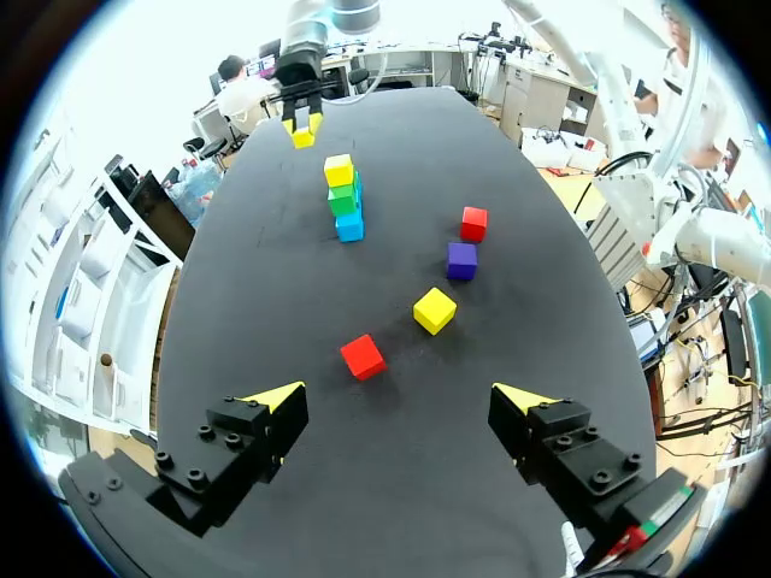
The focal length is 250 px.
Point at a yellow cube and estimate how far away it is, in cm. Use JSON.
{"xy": [431, 312], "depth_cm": 23.9}
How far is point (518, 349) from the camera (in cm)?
24.2
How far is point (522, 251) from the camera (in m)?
0.301
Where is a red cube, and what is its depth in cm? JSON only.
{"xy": [365, 361], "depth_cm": 22.0}
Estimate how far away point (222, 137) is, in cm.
165.2
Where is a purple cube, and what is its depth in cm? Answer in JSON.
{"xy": [461, 253], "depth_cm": 26.9}
